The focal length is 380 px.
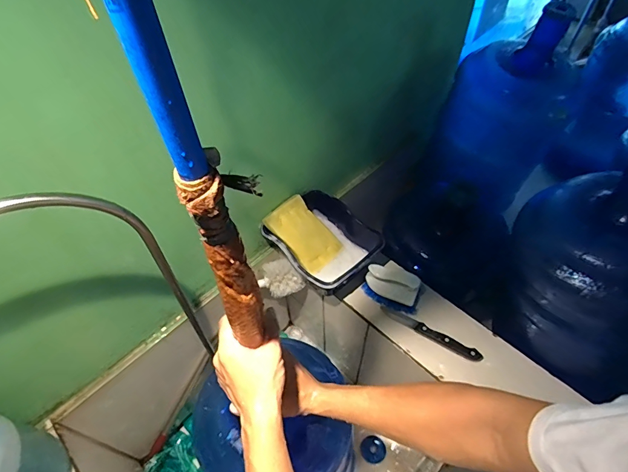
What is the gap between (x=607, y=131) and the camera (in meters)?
1.04

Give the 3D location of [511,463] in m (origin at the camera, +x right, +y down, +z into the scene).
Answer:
(0.196, 0.226, 0.388)

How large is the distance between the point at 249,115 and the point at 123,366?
0.48 meters

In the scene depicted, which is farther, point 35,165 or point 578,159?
point 578,159

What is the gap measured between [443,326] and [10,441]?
0.65 metres

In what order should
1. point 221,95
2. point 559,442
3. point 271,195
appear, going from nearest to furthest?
point 559,442
point 221,95
point 271,195

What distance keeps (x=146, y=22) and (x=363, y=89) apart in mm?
792

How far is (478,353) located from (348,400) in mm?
288

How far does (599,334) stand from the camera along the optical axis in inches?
22.09

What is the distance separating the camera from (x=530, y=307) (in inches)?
23.92

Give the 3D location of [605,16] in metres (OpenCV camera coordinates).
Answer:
(1.330, -1.005, 1.788)

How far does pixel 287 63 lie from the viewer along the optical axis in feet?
2.84

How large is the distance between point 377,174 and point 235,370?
70.0cm

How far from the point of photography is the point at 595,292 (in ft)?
1.66

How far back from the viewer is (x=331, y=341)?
103.9 cm

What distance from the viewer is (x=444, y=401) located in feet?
1.41

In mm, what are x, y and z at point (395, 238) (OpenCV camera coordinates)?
(168, 5, 802)

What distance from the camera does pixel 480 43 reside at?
1394 mm

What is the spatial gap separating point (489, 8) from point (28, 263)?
156.3cm

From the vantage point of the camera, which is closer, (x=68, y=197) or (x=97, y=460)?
(x=68, y=197)

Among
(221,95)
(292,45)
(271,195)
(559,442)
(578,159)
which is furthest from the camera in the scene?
(578,159)

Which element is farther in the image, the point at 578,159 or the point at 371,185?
the point at 578,159

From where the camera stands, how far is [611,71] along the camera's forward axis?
3.076 ft
